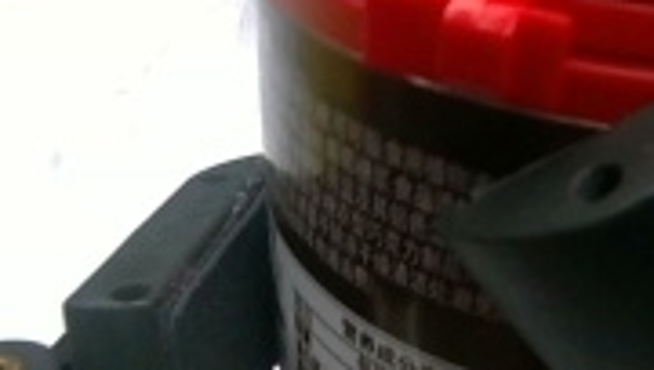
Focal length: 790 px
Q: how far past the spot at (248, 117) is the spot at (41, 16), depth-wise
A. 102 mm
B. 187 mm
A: B
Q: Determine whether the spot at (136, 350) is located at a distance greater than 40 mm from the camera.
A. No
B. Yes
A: B
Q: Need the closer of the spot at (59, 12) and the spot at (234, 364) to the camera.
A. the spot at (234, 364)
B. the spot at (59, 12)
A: A
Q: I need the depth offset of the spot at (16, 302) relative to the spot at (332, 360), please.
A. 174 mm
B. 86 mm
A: A
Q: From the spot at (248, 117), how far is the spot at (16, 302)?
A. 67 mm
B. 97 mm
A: B
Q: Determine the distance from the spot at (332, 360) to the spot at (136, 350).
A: 17 mm
